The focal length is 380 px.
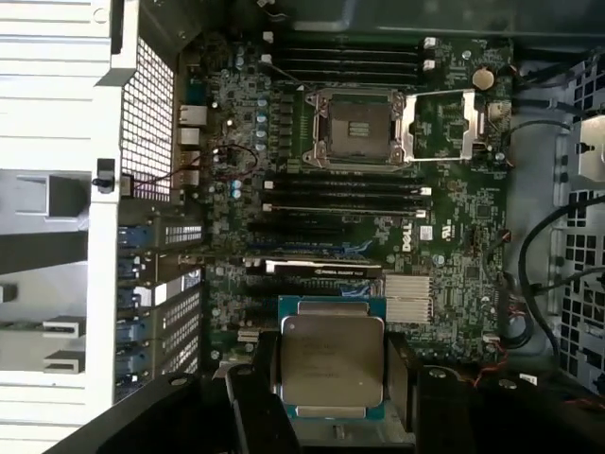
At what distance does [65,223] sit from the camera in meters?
0.378

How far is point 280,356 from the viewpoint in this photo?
0.511ft

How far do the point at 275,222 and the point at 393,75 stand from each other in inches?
7.00

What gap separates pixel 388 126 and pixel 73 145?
319mm

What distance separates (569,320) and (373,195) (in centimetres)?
22.0

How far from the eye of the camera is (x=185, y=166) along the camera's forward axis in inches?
13.33

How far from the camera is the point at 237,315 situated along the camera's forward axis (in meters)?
0.360

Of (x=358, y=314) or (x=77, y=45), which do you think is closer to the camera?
(x=358, y=314)

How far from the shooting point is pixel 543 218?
369 mm

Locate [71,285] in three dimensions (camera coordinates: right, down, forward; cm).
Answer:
(-23.8, 5.5, 38.0)

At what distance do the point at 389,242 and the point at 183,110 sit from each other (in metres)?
0.223

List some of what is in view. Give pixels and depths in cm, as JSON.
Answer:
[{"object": "cpu", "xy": [332, 367], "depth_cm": 15.6}, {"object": "green circuit board", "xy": [454, 247], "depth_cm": 35.6}]

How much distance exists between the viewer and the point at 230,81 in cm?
35.5

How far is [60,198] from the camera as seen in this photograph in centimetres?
35.4

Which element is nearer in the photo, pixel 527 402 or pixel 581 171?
pixel 527 402

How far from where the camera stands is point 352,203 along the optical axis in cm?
35.4

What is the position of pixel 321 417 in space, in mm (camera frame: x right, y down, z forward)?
(8, 78, 157)

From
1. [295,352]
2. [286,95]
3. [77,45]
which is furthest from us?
[77,45]
